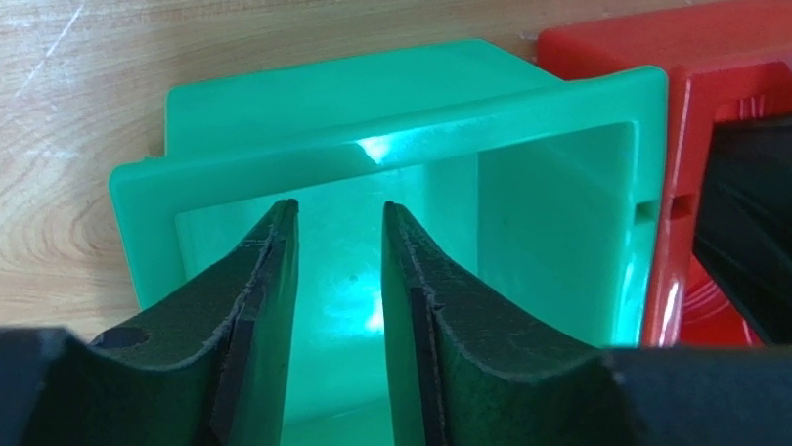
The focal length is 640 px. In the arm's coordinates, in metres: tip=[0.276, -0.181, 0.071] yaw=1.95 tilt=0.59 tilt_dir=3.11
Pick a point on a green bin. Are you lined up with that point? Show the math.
Green bin: pixel (355, 97)
Going straight down, the gripper lands at: (290, 136)
Gap right in the picture ≈ 0.009 m
Gap up in the picture ≈ 0.023 m
Picture right, in the arm's axes = (cos(yaw), sin(yaw)) = (cos(1.95), sin(1.95)) = (-0.370, 0.929)
Picture up, in the arm's axes = (-sin(yaw), cos(yaw)) = (-0.929, -0.370)
Move = gap right * picture right + gap up * picture up = 0.009 * (-0.370, 0.929) + 0.023 * (-0.929, -0.370) = (-0.025, 0.000) m
Target = tip + move = (0.276, -0.181) + (-0.025, 0.000) = (0.251, -0.181) m
Length of the move = sqrt((-0.025)^2 + 0.000^2) = 0.025 m
Lined up (within 0.02 m)? 0.025 >= 0.02, so no
